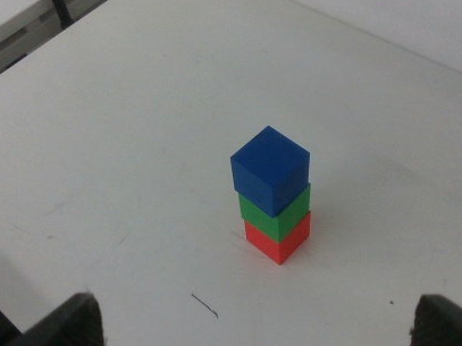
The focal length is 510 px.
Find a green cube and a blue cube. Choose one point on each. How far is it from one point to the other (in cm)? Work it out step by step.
Green cube: pixel (274, 226), depth: about 48.2 cm
Blue cube: pixel (269, 163), depth: about 43.8 cm
Offset across the image: about 5.7 cm
Depth offset = 48.2 - 43.8 = 4.4 cm
Straight-line distance = sqrt(offset across the image^2 + depth offset^2) = sqrt(5.7^2 + 4.4^2) = 7.2 cm
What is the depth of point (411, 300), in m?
0.506
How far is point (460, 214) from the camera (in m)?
0.557
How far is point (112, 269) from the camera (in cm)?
55.8
